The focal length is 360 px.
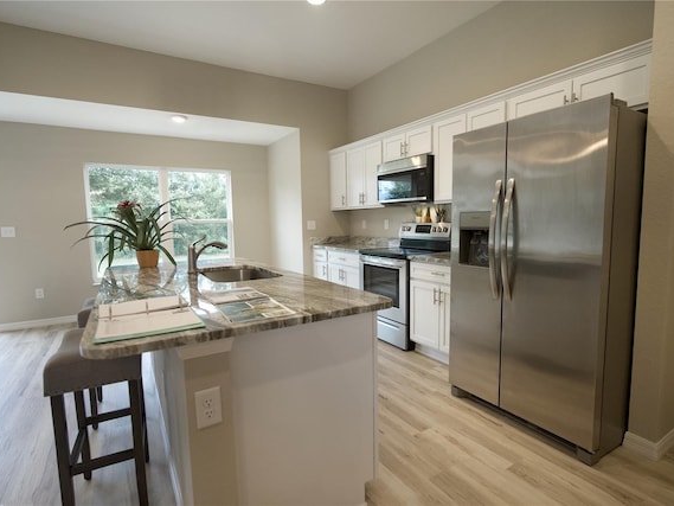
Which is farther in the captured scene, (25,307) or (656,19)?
(25,307)

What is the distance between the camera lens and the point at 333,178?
15.3ft

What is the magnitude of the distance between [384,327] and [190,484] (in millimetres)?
2491

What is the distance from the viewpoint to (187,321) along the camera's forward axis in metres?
1.13

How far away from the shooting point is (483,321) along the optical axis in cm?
217

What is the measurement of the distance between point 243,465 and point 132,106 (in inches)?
140

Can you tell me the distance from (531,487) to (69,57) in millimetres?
4594

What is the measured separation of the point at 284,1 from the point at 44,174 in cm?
344

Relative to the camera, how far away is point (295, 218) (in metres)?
4.74

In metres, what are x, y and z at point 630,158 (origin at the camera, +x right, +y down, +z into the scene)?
(1.40, -0.45, 1.69)

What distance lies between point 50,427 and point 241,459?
171cm

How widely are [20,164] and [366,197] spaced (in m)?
3.89

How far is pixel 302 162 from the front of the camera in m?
4.51

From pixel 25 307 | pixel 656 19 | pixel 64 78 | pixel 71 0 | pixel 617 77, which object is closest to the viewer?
pixel 656 19

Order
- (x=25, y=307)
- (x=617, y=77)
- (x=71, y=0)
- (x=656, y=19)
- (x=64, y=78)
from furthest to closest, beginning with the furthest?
(x=25, y=307)
(x=64, y=78)
(x=71, y=0)
(x=617, y=77)
(x=656, y=19)

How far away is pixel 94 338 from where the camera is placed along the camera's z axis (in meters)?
1.00

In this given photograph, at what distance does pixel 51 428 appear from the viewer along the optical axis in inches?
86.2

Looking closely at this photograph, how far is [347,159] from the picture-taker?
172 inches

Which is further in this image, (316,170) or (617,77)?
(316,170)

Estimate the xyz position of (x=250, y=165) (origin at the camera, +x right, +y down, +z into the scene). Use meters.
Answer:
(-1.28, -1.30, 5.40)

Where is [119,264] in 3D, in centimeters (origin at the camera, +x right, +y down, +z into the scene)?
(-287, 16, 484)

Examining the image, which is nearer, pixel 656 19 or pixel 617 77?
pixel 656 19

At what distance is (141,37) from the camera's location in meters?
3.31
